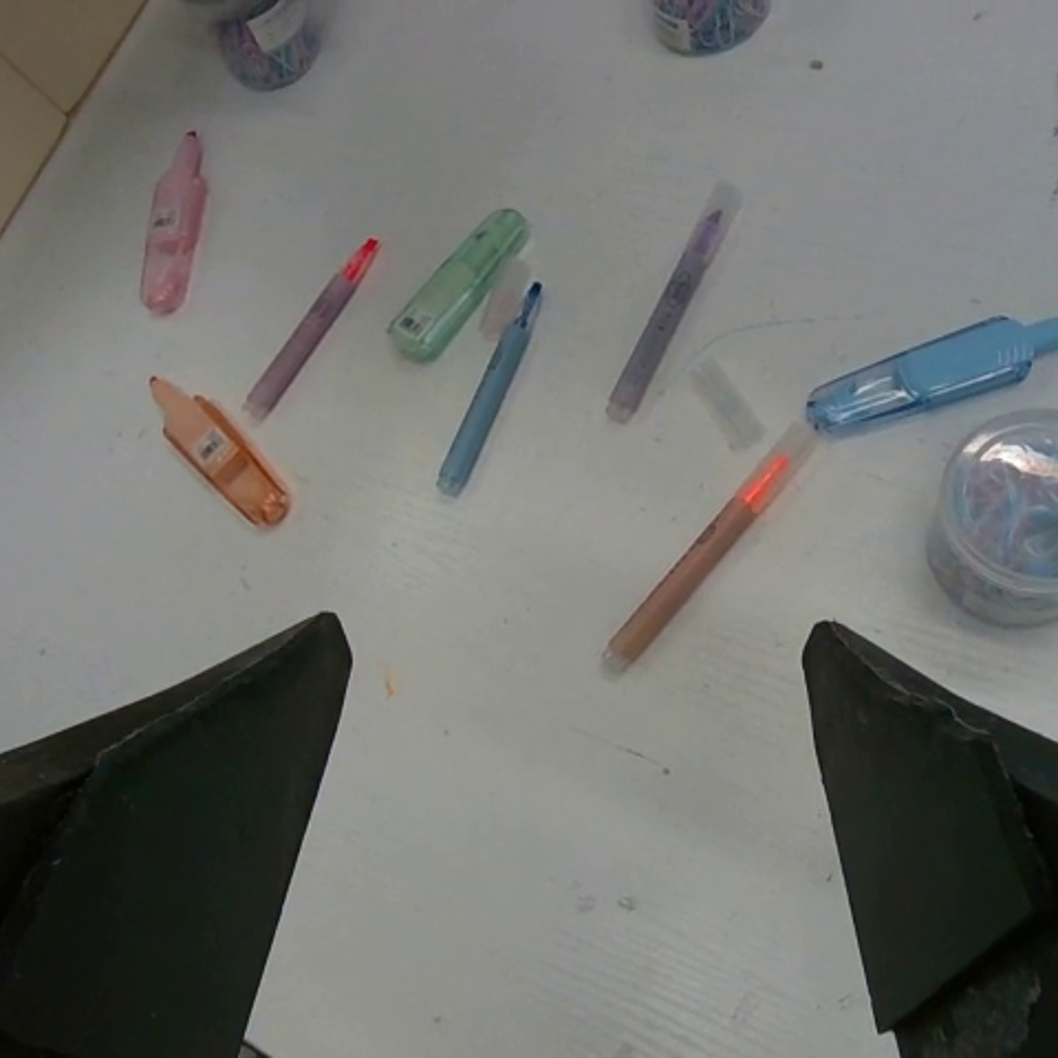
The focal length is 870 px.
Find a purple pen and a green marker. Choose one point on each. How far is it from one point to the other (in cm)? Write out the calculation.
Purple pen: pixel (298, 347), depth ≈ 41.7 cm
Green marker: pixel (426, 325), depth ≈ 39.4 cm
Difference in the image plane ≈ 6.7 cm
Depth difference = 41.7 - 39.4 = 2.3 cm
Straight-line distance = √(difference in the image plane² + depth difference²) = √(6.7² + 2.3²) = 7.1 cm
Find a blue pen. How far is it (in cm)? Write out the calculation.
Location: (990, 353)
Edge pixels: (948, 335), (966, 397)
Size in pixels = √((966 - 948)² + (397 - 335)²) = 65 px
Physical size ≈ 2.5 cm
Depth = focal length · physical size / size in pixels = 870 · 2.5 / 65 = 33.5 cm
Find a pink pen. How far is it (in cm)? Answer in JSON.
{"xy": [181, 192], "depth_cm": 46.7}
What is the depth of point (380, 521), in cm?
38.3
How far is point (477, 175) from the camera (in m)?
0.431
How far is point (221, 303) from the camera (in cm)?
44.8
